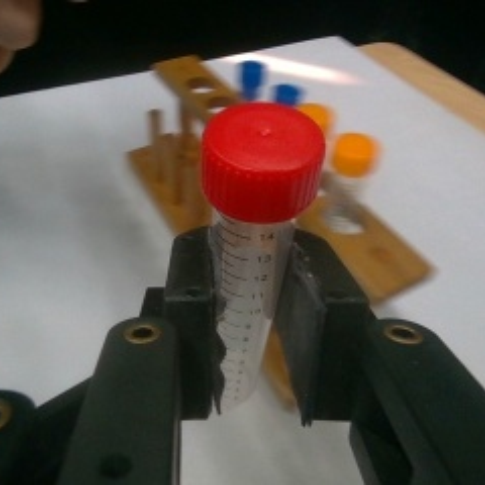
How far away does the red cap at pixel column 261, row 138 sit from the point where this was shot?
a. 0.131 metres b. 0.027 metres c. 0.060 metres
c. 0.060 metres
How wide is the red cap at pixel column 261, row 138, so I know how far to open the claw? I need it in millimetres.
16 millimetres
